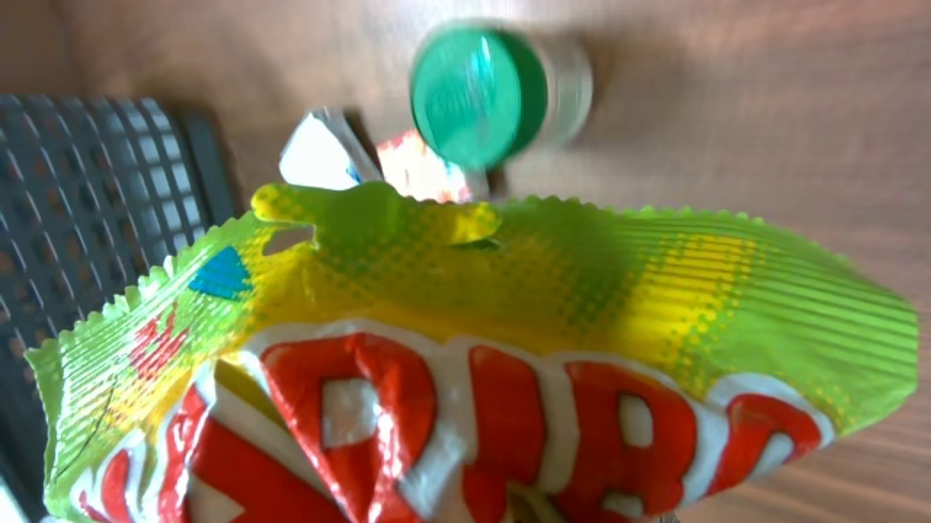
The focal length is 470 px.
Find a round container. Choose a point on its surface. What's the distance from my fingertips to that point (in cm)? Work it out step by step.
Where the fingertips would meet: at (460, 432), depth ≈ 9.5 cm
Round container: at (499, 79), depth ≈ 20.7 cm
Forward = object depth - fingertip depth = 20.7 - 9.5 = 11.2 cm
Right of the fingertips ≈ 1.7 cm
Down from the fingertips ≈ -11.4 cm
Total distance = sqrt(forward^2 + right^2 + down^2) = sqrt(11.2^2 + 1.7^2 + (-11.4)^2) = 16.1 cm
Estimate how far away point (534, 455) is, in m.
0.06
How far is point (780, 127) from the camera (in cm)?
22.0
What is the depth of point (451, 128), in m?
0.23
